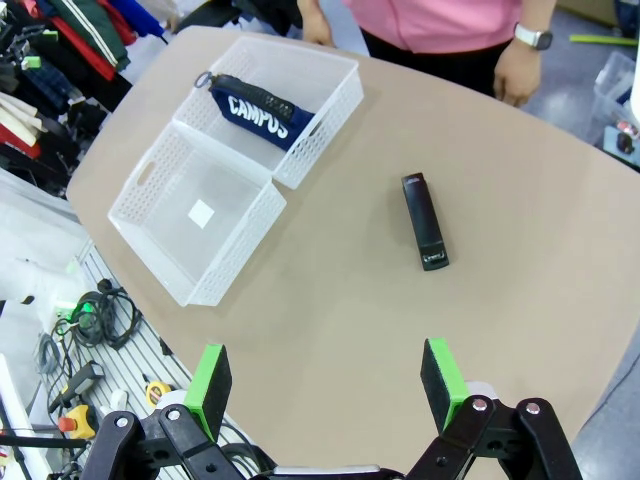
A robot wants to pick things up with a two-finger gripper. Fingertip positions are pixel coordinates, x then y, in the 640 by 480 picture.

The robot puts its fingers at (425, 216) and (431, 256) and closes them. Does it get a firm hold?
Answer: No

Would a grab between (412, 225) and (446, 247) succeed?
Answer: No

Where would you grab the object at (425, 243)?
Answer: [[406, 230], [444, 218]]

